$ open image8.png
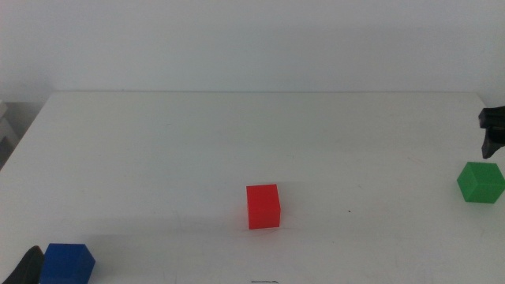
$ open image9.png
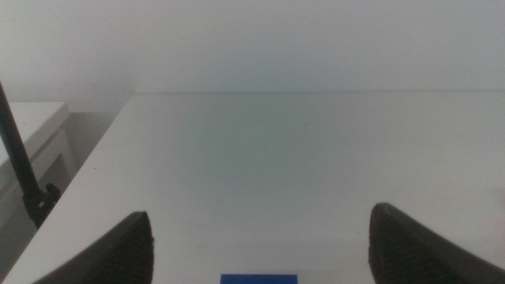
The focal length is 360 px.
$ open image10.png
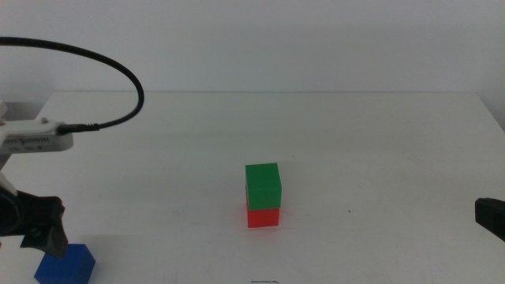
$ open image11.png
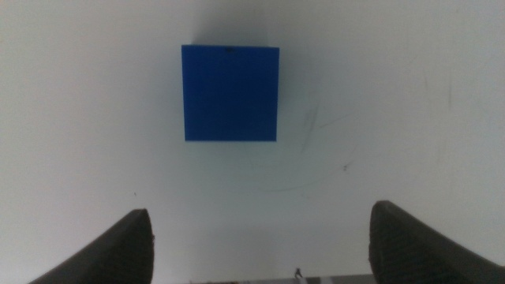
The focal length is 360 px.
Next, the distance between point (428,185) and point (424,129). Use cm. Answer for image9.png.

Roughly 14.2 cm in a straight line.

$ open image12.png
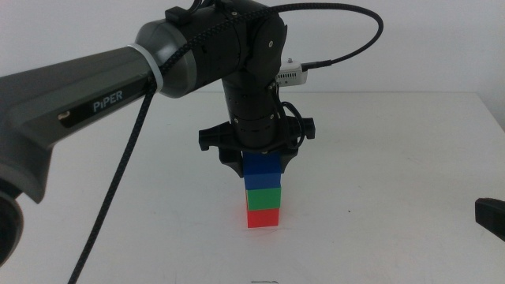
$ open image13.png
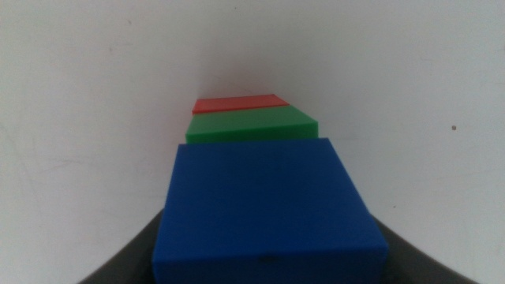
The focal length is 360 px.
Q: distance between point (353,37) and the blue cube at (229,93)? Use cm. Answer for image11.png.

About 9.8 cm.

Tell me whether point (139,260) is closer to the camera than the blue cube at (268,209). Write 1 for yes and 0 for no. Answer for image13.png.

1

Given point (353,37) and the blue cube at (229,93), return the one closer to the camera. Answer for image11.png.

The blue cube at (229,93) is closest.

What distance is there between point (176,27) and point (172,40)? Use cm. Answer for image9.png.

approx 2.1 cm

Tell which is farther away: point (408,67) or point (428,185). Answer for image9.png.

That would be point (408,67).

